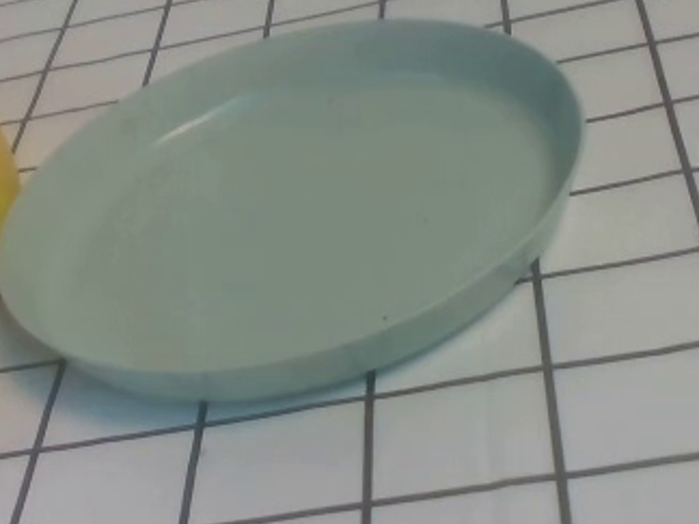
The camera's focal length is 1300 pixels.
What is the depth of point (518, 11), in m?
0.53
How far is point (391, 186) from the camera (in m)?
0.44
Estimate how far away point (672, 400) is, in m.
0.34
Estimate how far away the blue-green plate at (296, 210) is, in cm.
40.8
